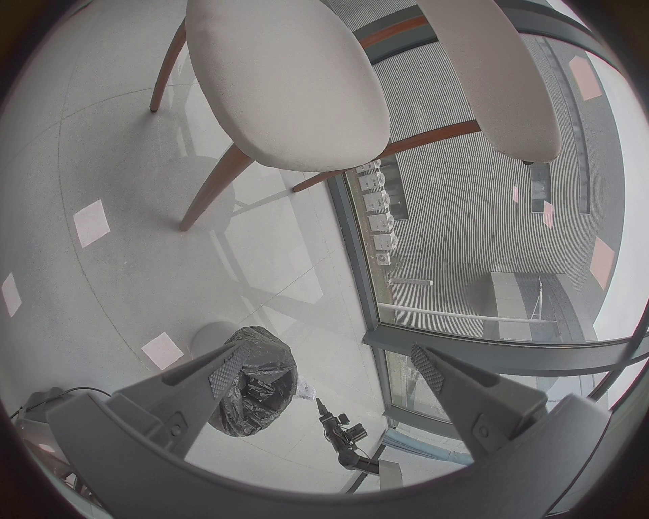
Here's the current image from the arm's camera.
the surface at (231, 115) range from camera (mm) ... 85
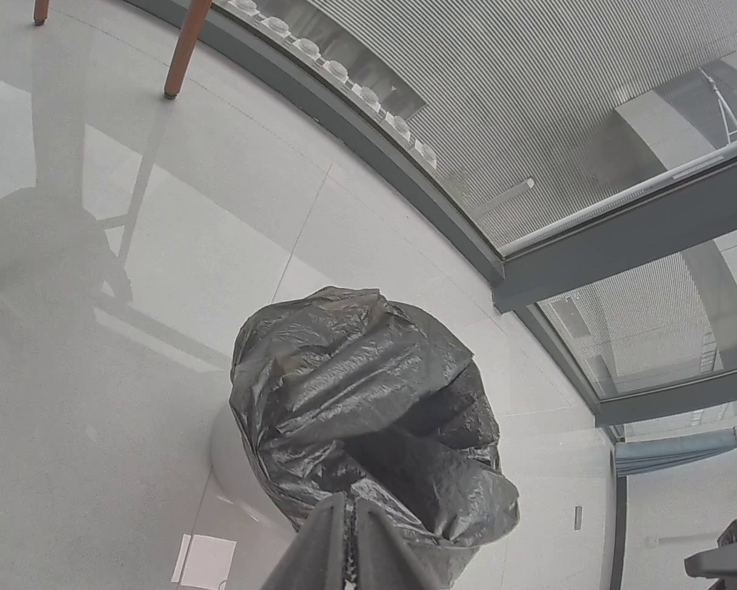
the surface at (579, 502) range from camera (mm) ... 1143
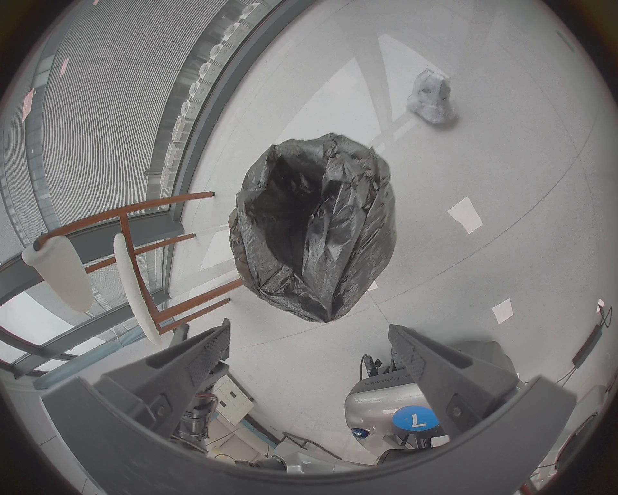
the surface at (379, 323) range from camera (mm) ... 448
